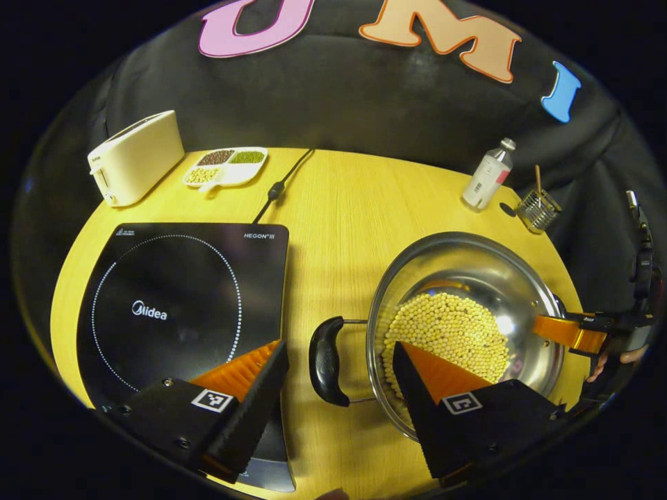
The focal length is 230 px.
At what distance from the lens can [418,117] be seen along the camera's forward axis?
1.209 feet

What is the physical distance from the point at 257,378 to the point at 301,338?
11.7 cm

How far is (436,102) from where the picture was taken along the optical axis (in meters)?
0.325

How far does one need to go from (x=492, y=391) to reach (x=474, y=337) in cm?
18.0

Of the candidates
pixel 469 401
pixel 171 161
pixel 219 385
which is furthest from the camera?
pixel 171 161

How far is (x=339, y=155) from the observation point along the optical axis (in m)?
0.446

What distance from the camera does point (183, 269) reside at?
0.184m

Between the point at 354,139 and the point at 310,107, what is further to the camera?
the point at 354,139

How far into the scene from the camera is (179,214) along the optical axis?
29.0cm

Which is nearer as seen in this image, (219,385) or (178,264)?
(219,385)

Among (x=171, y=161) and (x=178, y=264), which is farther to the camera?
(x=171, y=161)

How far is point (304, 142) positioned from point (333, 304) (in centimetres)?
41.4

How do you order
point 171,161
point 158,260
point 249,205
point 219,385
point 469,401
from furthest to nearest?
1. point 171,161
2. point 249,205
3. point 158,260
4. point 219,385
5. point 469,401

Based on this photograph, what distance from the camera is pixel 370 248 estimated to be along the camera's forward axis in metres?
0.293

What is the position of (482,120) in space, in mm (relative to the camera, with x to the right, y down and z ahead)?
(332, -338, 333)

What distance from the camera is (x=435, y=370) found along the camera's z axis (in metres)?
0.098

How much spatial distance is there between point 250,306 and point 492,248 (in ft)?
0.864

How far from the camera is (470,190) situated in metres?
0.367

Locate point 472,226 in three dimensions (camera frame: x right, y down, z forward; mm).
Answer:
(257, -50, 353)

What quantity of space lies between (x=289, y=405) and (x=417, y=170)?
0.529m

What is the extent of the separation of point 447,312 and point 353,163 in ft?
1.197

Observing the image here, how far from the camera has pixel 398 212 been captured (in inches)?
13.71

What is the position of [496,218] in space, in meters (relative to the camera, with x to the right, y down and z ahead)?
(0.355, -0.081, 0.386)
